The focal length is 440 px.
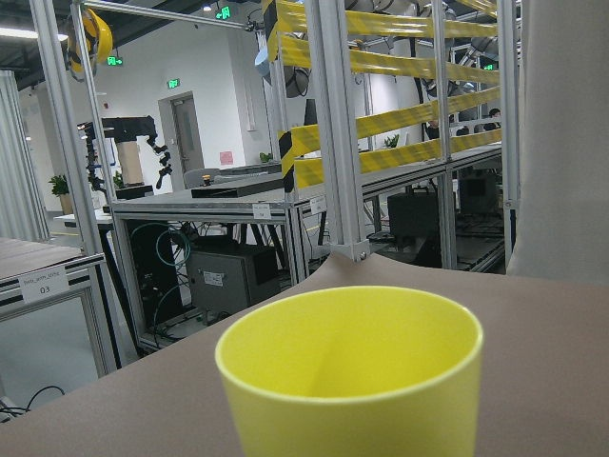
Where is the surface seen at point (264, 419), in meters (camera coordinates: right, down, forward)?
(-0.010, 0.047, 0.110)

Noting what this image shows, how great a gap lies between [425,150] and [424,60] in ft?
1.415

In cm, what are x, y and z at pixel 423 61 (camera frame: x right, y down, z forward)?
(57.2, -81.0, 211.8)

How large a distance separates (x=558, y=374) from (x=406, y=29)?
2.002 m

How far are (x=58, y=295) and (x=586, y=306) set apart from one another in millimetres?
858

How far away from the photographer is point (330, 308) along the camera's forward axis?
16.5 centimetres

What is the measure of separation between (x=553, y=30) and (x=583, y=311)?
73.5 cm

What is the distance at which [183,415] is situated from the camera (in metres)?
0.259

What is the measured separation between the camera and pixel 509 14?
89.6 cm

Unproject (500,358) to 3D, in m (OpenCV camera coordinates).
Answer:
(0.125, 0.082, 0.281)

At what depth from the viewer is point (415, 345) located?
0.501ft

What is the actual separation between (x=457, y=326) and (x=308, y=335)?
54 mm

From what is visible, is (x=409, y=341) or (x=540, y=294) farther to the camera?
(x=540, y=294)

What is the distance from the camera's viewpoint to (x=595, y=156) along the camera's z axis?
85.5cm

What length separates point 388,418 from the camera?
0.101m

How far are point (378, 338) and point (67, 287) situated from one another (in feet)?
2.795

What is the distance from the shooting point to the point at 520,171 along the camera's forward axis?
36.98 inches

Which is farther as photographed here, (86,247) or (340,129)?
(86,247)

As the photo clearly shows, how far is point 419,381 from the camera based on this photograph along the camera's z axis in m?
0.151

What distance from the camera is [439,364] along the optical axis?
0.476ft

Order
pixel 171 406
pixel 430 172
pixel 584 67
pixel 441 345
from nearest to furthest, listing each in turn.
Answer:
pixel 441 345 → pixel 171 406 → pixel 584 67 → pixel 430 172

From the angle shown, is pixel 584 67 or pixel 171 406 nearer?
pixel 171 406

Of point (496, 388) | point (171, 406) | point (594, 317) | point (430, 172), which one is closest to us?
point (496, 388)
